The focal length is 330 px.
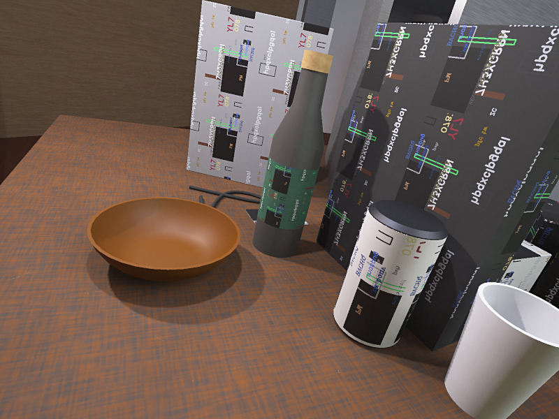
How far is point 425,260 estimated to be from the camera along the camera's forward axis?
0.260 metres

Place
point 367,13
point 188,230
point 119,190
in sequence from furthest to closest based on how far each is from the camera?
point 367,13
point 119,190
point 188,230

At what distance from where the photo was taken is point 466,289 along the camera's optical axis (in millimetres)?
282

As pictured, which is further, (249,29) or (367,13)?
(367,13)

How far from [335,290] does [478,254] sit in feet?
0.494

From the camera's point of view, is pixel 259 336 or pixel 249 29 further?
pixel 249 29

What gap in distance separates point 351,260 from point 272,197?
0.123 meters

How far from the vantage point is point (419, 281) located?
0.270m

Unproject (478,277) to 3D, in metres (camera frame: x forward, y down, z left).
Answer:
(0.283, 0.058, -0.170)

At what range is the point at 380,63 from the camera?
352mm

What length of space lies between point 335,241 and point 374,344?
15.4cm

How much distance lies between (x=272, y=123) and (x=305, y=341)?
0.381m

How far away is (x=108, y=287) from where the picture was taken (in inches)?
11.90

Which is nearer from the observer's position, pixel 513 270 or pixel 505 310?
pixel 505 310

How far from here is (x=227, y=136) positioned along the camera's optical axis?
582 millimetres

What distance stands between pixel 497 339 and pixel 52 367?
0.303 meters

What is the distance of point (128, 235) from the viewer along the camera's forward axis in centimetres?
36.3

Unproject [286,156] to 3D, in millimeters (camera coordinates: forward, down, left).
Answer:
(356, -57, -8)

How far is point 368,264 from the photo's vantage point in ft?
0.903

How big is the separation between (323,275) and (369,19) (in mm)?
526

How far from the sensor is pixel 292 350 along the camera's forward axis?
0.279 m

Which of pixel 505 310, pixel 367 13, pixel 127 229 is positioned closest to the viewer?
pixel 505 310

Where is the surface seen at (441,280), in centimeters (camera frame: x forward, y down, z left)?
(29.9, 6.4, -14.7)
